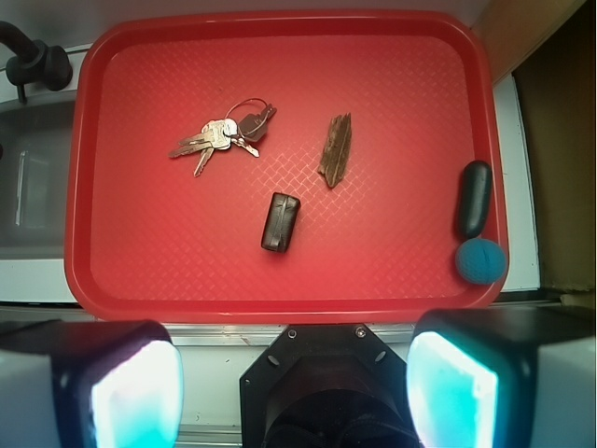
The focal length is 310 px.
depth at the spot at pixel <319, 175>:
30.6 centimetres
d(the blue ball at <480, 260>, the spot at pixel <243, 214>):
22.1 centimetres
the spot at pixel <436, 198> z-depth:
29.8 centimetres
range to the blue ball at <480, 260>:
26.3 centimetres
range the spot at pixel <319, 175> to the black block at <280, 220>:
7.0 centimetres
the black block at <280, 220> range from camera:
27.1 centimetres
